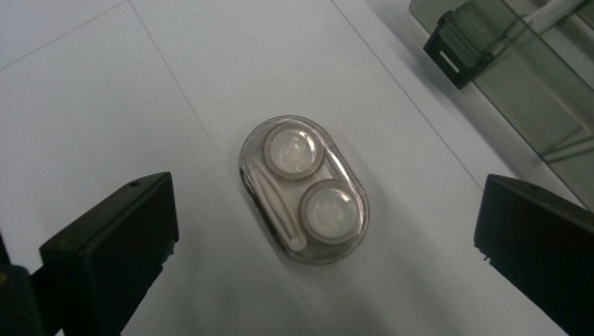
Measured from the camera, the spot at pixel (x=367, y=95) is 148 mm away.
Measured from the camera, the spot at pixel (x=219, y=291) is 133 mm away.
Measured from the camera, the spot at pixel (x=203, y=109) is 152 mm away.
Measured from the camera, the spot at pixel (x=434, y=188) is 137 mm away.
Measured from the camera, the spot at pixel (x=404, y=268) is 130 mm away.
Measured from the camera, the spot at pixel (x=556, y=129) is 116 mm away.
